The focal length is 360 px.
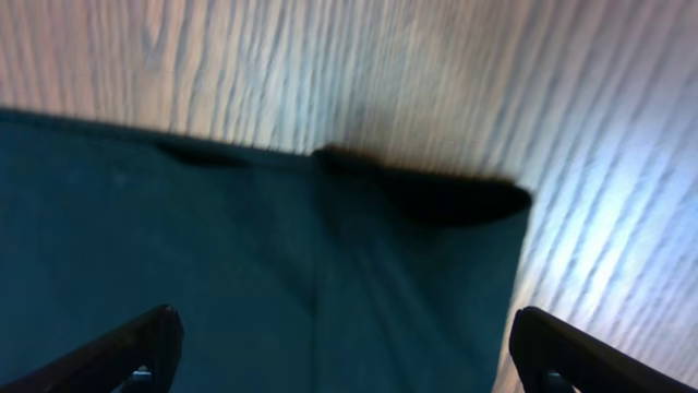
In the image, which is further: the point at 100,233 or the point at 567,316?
the point at 100,233

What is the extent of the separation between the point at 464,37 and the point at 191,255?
18.2 centimetres

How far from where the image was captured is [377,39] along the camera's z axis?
0.148 meters

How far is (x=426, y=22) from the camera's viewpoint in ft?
0.465

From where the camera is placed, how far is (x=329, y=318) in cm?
20.3

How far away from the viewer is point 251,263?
0.200 metres

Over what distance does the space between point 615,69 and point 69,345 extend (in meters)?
0.368

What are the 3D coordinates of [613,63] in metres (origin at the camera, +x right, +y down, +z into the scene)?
(0.103, -0.051, 0.135)

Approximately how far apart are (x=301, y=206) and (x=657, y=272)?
16.9 centimetres

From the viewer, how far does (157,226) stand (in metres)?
0.204

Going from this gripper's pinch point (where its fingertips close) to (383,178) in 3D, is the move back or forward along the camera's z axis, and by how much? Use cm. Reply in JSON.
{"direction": "forward", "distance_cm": 7.3}

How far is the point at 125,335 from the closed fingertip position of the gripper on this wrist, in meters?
0.051

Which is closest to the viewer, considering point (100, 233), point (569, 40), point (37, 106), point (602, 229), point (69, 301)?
point (569, 40)

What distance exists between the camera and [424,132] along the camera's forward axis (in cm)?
15.7

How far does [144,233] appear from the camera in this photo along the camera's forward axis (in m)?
0.208

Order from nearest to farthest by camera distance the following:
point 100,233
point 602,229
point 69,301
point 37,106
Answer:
point 602,229 → point 37,106 → point 100,233 → point 69,301

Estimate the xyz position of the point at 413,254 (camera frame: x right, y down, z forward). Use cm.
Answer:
(3.4, 3.0, 17.9)

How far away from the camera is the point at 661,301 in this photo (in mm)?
164

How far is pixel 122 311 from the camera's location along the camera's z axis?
234mm

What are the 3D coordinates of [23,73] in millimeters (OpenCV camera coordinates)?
(-170, -64, 185)

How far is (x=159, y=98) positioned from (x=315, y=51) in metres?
0.084

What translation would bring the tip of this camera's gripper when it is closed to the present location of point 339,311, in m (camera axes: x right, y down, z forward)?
(-0.003, 0.031, 0.106)

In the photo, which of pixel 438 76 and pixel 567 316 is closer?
pixel 438 76

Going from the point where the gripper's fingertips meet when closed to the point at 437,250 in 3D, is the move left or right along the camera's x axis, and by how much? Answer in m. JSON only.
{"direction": "right", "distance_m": 0.046}

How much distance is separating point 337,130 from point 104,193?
14.4 centimetres

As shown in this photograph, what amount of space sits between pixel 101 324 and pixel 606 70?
322 millimetres

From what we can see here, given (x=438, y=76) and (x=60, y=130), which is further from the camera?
(x=60, y=130)
